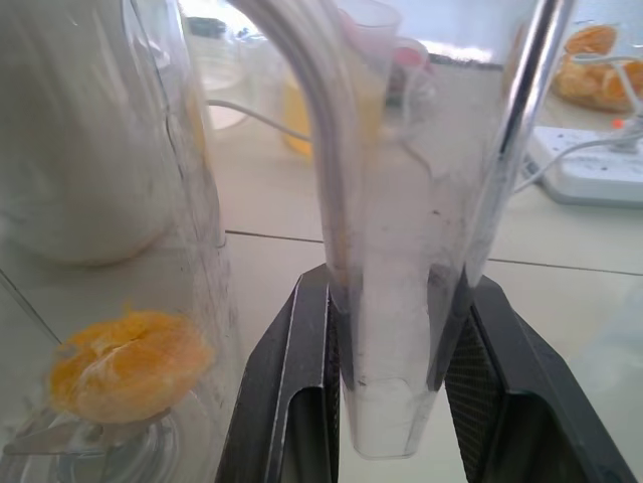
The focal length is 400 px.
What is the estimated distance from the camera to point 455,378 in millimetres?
72

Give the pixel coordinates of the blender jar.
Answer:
(181,202)

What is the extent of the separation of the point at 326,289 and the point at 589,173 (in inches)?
13.47

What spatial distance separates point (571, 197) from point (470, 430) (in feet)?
1.08

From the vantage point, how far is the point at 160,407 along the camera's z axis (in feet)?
0.38

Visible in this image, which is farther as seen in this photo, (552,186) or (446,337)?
(552,186)

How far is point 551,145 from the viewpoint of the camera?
342mm

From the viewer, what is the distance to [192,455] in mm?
139

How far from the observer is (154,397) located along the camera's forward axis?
11.3 centimetres

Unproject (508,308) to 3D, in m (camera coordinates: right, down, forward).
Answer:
(0.033, 0.011, 0.068)

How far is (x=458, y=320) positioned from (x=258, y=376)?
0.120ft

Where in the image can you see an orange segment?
(126,364)

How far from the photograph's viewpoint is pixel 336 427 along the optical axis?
68 mm

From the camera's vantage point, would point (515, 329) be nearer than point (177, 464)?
Yes

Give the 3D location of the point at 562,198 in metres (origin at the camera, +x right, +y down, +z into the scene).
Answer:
(0.205, -0.037, 0.331)

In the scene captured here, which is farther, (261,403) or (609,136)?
(609,136)

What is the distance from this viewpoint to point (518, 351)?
0.06 metres

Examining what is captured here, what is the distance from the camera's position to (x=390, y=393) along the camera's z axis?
0.08m

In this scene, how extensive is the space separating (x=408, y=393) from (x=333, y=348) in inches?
1.02
